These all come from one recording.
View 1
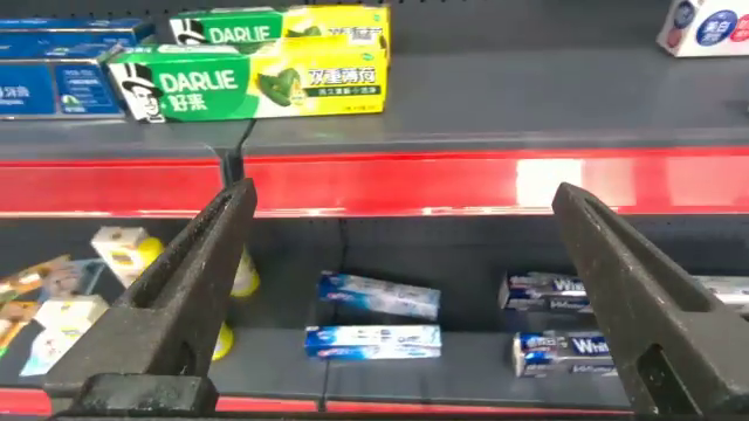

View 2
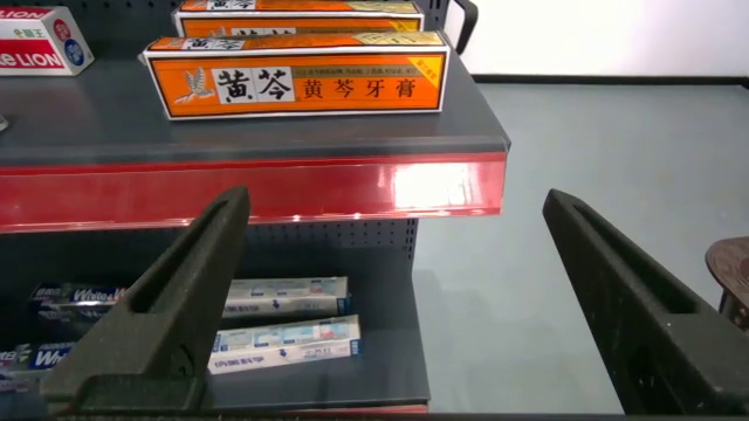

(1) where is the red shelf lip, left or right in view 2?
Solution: left
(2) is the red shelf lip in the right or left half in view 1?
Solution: right
